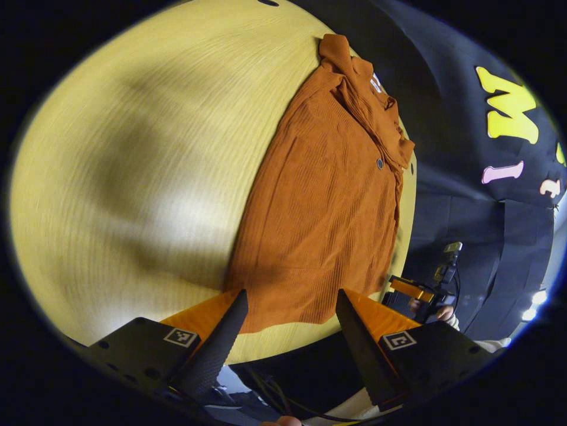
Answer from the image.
In this picture, how far from the camera is the garment at pixel (323, 201) in mm? Number only.
Answer: 221
So how far away from us is point (423, 178) in this picture in mm? Number only.
Answer: 813
Distance, point (214, 308) to point (355, 105) in mm? Number only.
Answer: 351
Is it point (182, 208) or point (295, 134) that's closer to the camera?
Answer: point (182, 208)
I want to know how far point (389, 151) is from the camera. In mm, please. Number only.
Answer: 339
Of point (214, 308) and point (202, 242), which one is farther from the camera?
Answer: point (202, 242)
Less than 200 mm from the camera: is that where point (355, 105) is?
Answer: nope
Point (182, 208) is how far from the garment at pixel (323, 201) in mm? Number only.
Answer: 155
